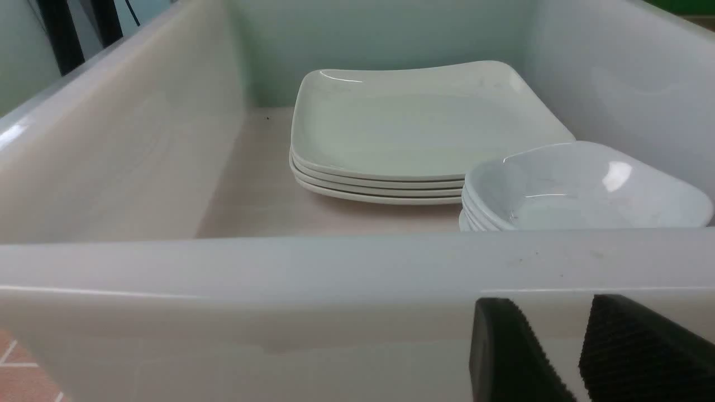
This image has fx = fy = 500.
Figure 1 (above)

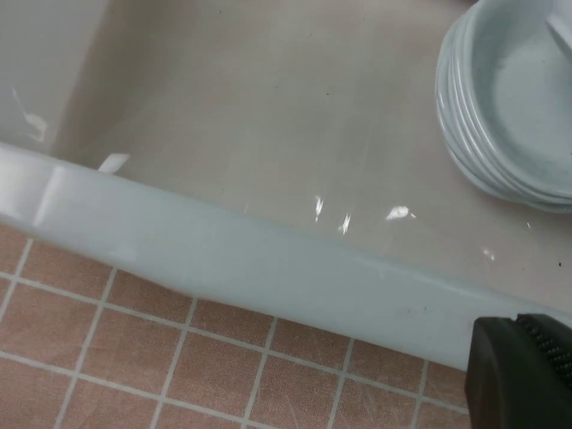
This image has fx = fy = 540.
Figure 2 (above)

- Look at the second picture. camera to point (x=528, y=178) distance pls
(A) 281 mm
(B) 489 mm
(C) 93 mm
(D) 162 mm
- (A)
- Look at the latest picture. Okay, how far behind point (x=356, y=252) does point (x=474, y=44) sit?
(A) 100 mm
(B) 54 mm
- (A)
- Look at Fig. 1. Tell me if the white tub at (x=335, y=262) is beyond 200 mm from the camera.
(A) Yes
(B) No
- (B)
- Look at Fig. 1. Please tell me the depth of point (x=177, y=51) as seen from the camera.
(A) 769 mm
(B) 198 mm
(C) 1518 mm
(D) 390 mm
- (D)
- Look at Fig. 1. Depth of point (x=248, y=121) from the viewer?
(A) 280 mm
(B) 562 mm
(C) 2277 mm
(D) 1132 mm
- (B)
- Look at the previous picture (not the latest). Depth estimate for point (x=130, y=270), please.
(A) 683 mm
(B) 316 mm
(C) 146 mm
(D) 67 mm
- (C)
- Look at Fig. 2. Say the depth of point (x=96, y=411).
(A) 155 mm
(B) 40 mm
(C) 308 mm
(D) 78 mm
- (C)
